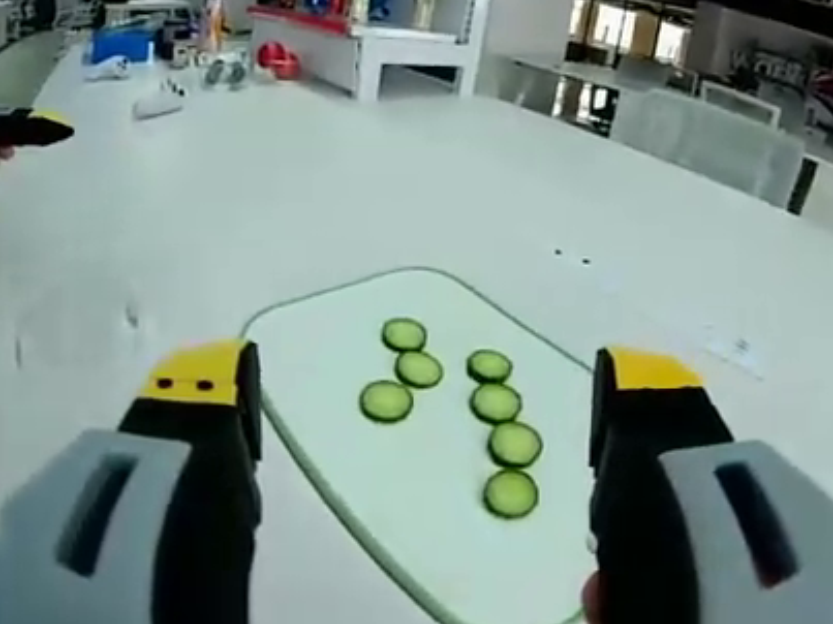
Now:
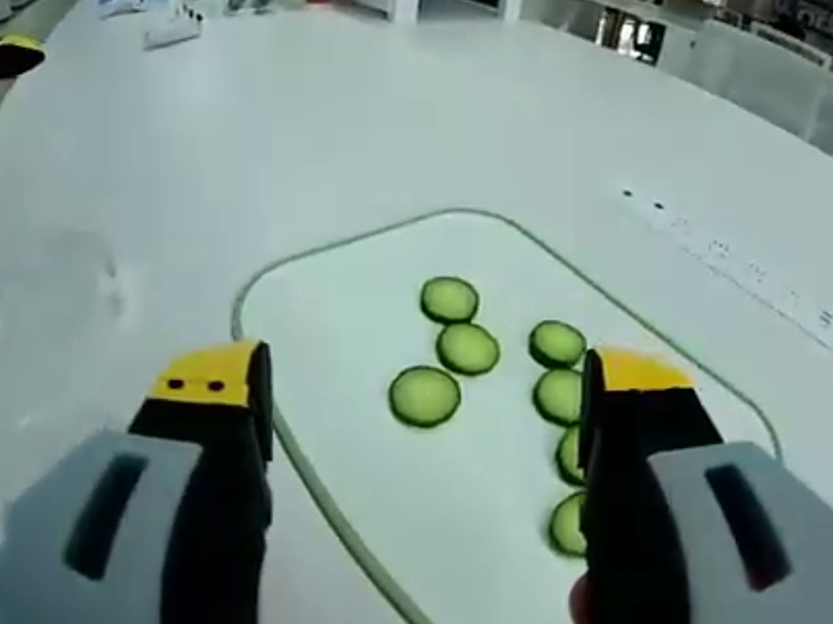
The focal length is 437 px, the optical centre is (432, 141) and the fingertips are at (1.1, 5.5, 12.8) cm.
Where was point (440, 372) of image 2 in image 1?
[397, 385]
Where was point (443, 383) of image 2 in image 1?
[399, 392]
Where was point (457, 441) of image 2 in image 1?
[412, 431]
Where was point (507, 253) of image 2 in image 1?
[450, 301]
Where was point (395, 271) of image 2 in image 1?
[360, 314]
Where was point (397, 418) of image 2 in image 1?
[366, 415]
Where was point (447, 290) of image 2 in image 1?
[402, 327]
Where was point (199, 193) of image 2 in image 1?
[197, 252]
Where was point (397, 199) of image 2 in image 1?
[361, 259]
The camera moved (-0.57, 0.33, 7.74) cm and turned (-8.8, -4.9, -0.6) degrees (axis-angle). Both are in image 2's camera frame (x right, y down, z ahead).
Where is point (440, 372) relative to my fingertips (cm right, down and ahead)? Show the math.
In image 1: (397, 385)
Lens distortion: too large to triangulate
Depth by eye ≈ 18.7 cm
Right of the camera ≈ 0.4 cm
Down from the camera ≈ 11.0 cm
Offset = (right, down, depth) - fingertips = (0.4, 11.0, 18.7) - (1.1, 5.5, 12.8) = (-0.7, 5.5, 5.9) cm
Between the fingers? no
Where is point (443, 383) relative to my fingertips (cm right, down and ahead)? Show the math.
In image 1: (399, 392)
Lens distortion: too large to triangulate
Depth by eye ≈ 18.1 cm
Right of the camera ≈ 0.5 cm
Down from the camera ≈ 11.3 cm
Offset = (right, down, depth) - fingertips = (0.5, 11.3, 18.1) - (1.1, 5.5, 12.8) = (-0.6, 5.8, 5.3) cm
Between the fingers? no
